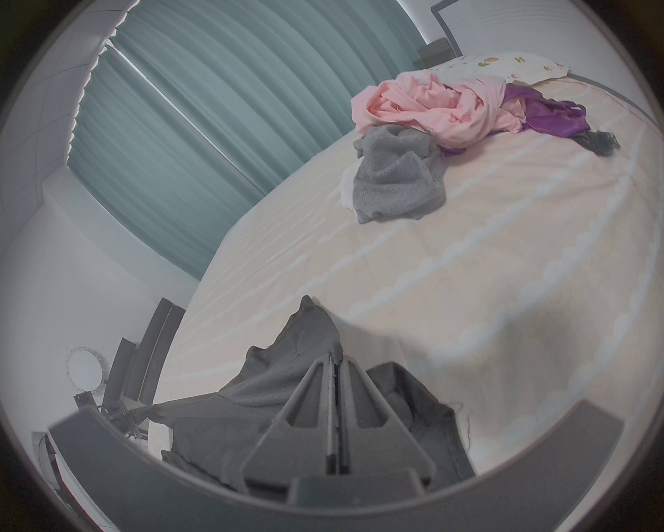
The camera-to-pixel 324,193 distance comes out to 44.7 cm.
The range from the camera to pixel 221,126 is 97.3 cm.
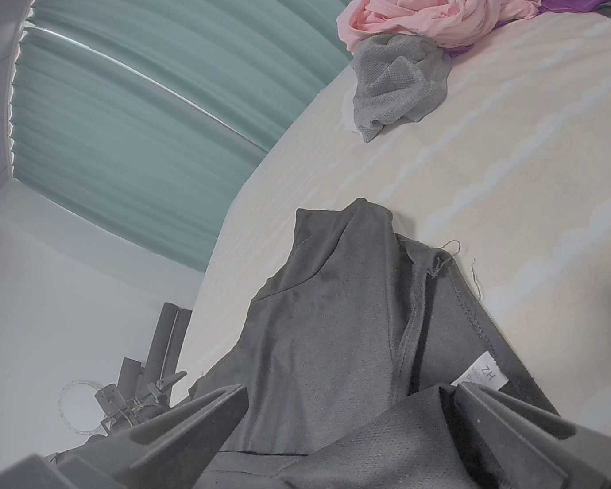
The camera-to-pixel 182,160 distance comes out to 162.2 cm.
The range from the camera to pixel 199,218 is 203.1 cm.
